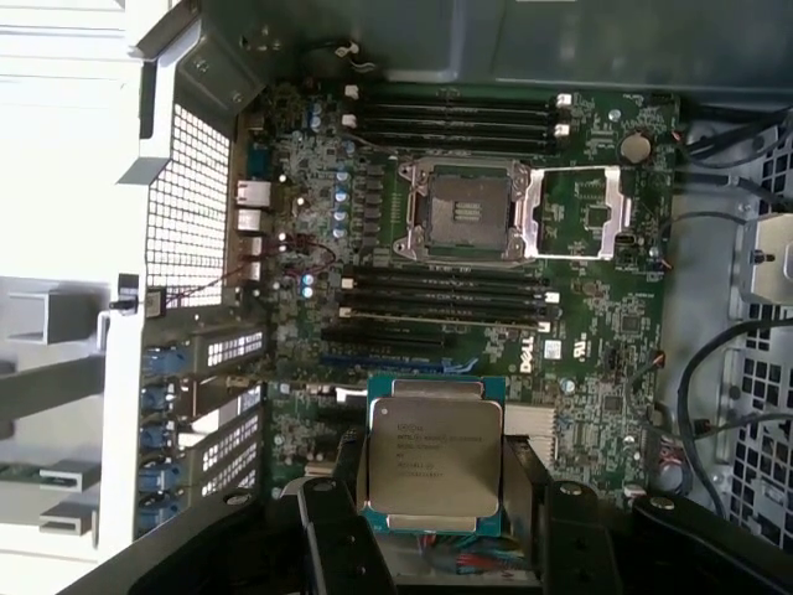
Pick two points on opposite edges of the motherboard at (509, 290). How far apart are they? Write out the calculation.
True span ≈ 30.3 cm
Endpoints: (241, 278), (662, 297)
Span in the image = sqrt((662 - 241)^2 + (297 - 278)^2) = 421 px
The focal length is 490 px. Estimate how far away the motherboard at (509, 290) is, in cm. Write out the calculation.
Depth = focal length * true span / span in the image = 490 * 30.3 / 421 = 35.3 cm
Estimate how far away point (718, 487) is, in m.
0.360
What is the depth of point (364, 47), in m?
0.312
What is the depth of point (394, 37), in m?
0.296
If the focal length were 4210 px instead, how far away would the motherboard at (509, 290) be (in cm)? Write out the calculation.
Depth = focal length * true span / span in the image = 4210 * 30.3 / 421 = 303.0 cm
